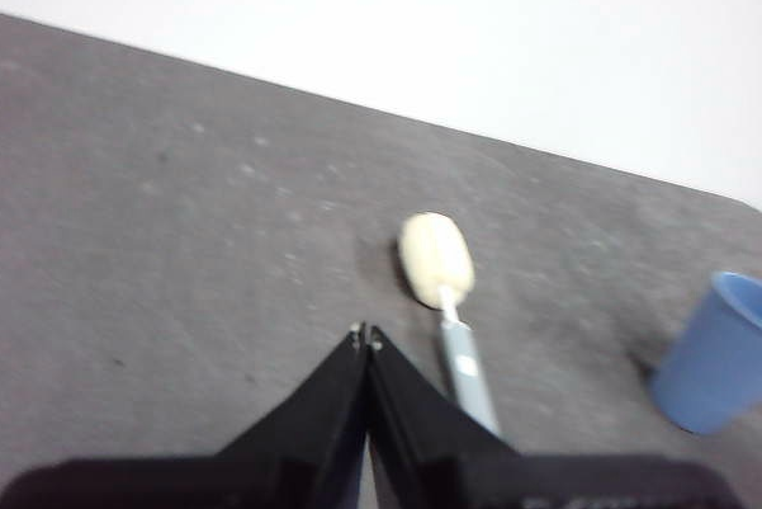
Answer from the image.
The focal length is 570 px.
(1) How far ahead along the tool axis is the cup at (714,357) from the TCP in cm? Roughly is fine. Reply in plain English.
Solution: Ignoring sideways offset, the cup at (714,357) is ahead of the fingertips along the gripper's pointing direction by 24 cm.
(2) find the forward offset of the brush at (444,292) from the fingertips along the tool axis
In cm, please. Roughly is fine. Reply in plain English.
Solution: The fingertips would draw even with the brush at (444,292) after a forward move of 28 cm.
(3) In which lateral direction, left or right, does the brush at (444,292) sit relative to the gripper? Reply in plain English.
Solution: Measured against the claw, the brush at (444,292) lies right.
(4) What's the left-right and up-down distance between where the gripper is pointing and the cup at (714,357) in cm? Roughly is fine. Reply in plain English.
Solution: Getting the TCP in line with the cup at (714,357) takes 25 cm right and 16 cm down.
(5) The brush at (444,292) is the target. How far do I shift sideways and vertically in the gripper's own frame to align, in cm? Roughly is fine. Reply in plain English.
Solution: Aligning the claw with the brush at (444,292) in the end effector's frame takes 6 cm right and 13 cm down.
